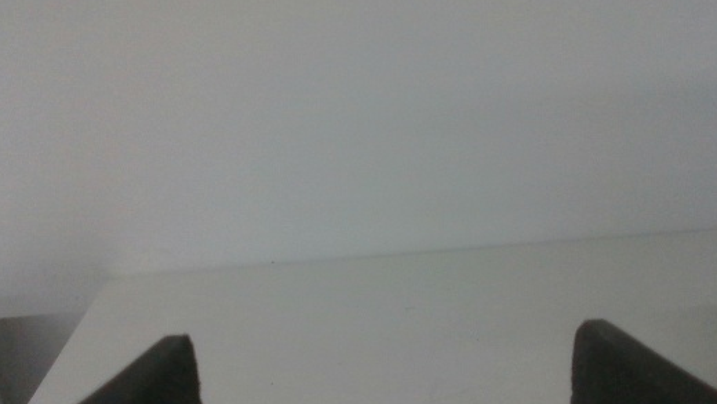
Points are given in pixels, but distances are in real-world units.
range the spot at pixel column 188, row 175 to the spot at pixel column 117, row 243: 106 mm.
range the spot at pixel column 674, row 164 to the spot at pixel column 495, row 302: 267 mm.
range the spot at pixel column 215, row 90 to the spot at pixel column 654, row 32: 430 mm.
